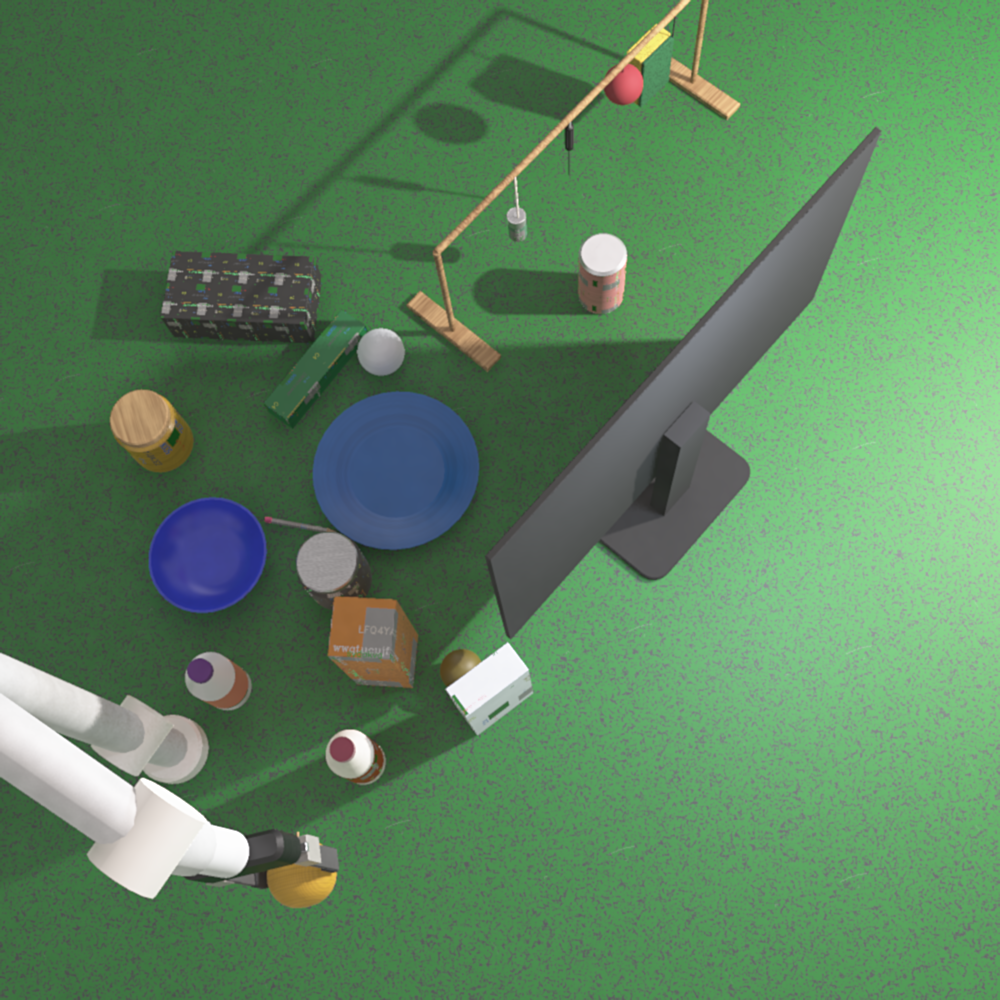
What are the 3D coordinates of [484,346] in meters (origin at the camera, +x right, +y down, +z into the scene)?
(-0.022, -0.222, 1.731)

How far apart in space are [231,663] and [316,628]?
5.38 inches

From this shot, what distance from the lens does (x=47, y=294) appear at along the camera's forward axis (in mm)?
1813

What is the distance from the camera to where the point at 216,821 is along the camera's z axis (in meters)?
1.558

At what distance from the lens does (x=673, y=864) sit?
4.950 feet

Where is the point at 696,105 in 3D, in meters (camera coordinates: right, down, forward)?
(0.303, -0.609, 1.849)

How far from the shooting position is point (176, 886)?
5.038ft

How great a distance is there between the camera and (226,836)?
3.520 feet

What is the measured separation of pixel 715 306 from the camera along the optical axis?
47.09 inches

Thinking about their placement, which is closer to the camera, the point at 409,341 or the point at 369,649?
the point at 369,649

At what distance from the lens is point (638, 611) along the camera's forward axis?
161.1 cm

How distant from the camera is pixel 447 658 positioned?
1.559 meters

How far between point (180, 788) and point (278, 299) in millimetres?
688

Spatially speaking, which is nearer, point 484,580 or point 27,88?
point 484,580

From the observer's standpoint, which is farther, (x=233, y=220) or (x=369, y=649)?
(x=233, y=220)

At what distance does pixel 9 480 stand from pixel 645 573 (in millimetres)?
917

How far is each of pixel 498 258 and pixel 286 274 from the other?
12.34 inches
